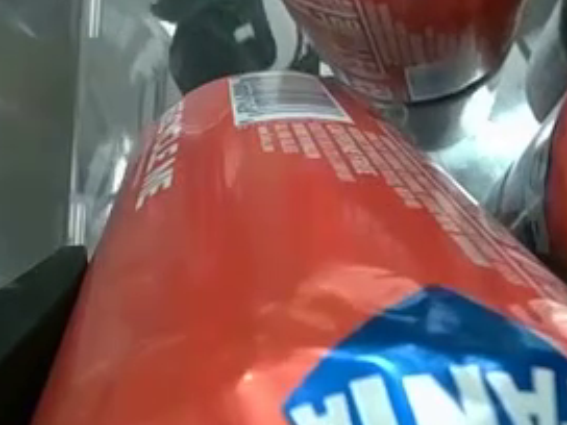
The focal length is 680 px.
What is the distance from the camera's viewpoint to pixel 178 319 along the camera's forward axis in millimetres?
63

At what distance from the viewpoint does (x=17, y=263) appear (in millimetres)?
254

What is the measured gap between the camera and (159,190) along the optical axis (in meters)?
0.090

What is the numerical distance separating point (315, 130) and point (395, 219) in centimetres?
2.4

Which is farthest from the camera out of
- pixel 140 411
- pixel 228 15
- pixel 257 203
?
pixel 228 15

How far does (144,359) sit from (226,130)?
4.3 cm

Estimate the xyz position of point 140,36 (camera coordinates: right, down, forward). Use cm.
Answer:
(-5.4, -6.6, 24.7)

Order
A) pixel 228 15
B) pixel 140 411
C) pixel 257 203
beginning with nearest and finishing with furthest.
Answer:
pixel 140 411 → pixel 257 203 → pixel 228 15

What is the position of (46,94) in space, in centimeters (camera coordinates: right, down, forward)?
(-9.3, -4.6, 25.5)

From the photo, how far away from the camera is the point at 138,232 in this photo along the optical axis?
83mm

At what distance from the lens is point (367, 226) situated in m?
0.071

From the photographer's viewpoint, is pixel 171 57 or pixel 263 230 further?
pixel 171 57

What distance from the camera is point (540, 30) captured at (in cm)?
21.1

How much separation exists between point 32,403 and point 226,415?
0.039 metres

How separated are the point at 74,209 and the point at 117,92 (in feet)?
0.153

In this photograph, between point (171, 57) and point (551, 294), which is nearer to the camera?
point (551, 294)

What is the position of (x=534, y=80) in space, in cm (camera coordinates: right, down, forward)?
(7.5, -4.0, 21.0)

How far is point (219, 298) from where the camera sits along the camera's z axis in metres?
0.064

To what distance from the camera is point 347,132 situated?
0.308ft

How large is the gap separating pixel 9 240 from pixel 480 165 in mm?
174

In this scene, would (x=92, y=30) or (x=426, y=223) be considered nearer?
(x=426, y=223)

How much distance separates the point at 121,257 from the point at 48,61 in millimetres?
201

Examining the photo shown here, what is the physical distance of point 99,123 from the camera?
0.817 feet
